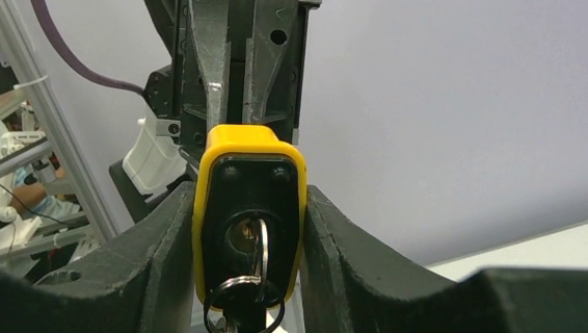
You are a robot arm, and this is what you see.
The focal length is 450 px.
- camera range to point (289,126): 9.2 inches
- point (82,179) distance to camera: 28.0 inches
- depth reading for point (2,55): 29.8 inches
- farther from camera (point (212,183) vs point (460,69)): point (460,69)
- straight-line distance point (82,179) to point (289,126): 23.2 inches
- point (551,28) / point (212,183) distance: 31.9 inches
